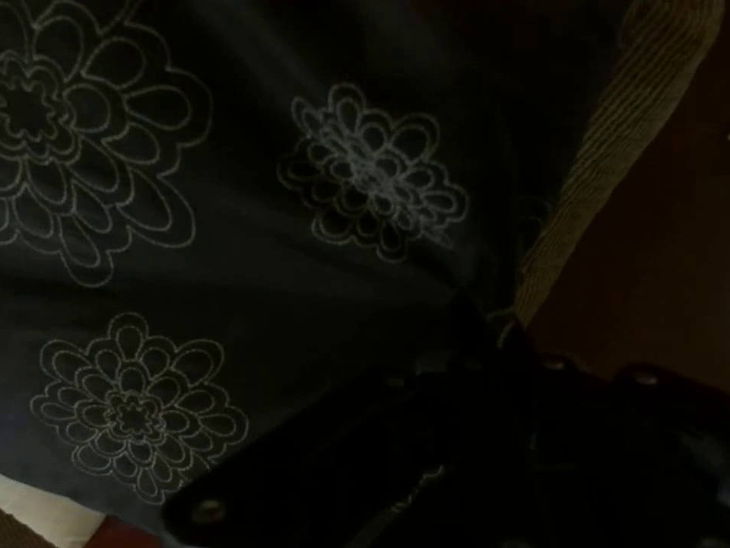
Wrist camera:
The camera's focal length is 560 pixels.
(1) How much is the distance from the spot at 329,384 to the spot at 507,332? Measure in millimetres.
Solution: 60 millimetres
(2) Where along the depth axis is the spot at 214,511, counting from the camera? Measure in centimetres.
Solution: 8.5 centimetres
